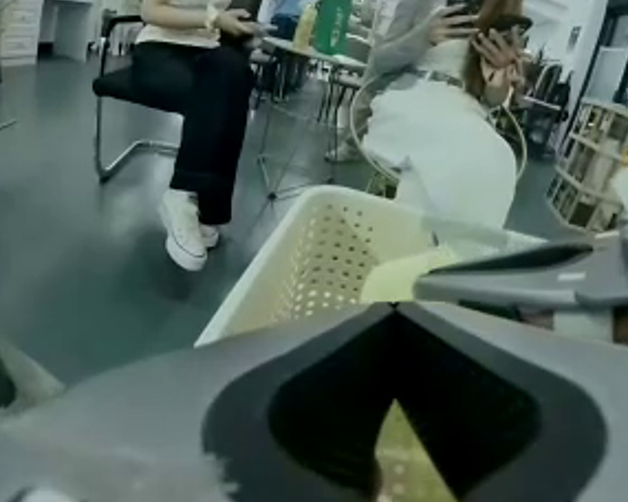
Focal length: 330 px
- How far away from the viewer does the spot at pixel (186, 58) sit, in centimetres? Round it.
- 93cm
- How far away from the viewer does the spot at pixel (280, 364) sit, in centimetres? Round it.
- 9cm
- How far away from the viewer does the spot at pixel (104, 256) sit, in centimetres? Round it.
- 104cm
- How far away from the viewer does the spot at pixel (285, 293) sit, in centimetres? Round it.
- 22cm
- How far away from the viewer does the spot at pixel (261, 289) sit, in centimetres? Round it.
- 17cm
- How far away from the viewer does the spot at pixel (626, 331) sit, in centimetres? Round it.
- 9cm
